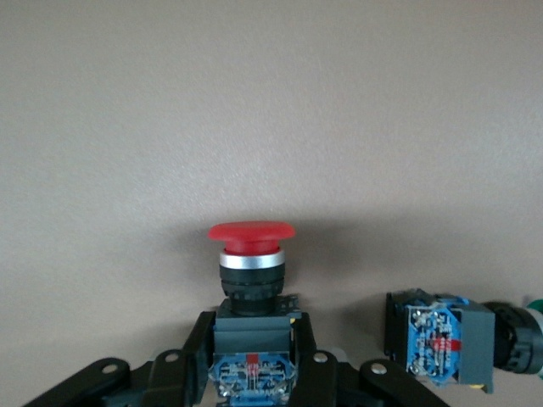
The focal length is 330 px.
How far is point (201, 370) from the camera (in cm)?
13.1
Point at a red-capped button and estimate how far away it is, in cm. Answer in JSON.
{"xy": [257, 237], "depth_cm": 13.5}
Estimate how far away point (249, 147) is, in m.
0.166
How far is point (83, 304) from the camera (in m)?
0.164
